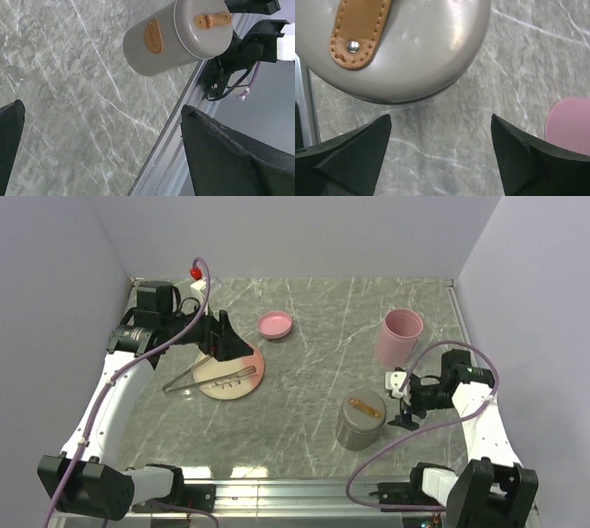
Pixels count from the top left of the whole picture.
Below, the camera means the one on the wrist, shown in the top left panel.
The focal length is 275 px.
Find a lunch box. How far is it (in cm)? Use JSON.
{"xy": [179, 34], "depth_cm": 39.7}
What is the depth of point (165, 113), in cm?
53.6
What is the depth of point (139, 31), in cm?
47.1
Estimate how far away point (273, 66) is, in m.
0.762
